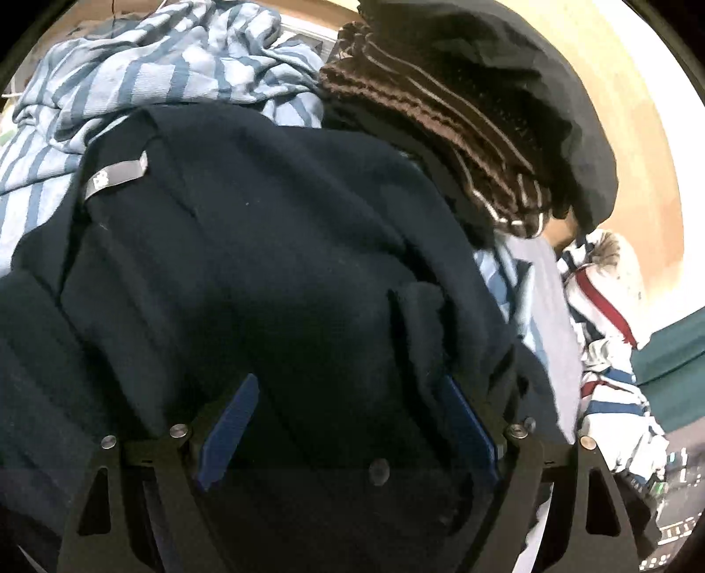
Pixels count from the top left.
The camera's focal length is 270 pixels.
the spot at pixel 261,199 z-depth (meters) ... 0.15
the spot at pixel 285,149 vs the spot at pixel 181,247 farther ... spot at pixel 285,149
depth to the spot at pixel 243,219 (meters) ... 0.15
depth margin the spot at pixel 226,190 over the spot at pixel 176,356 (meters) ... 0.03
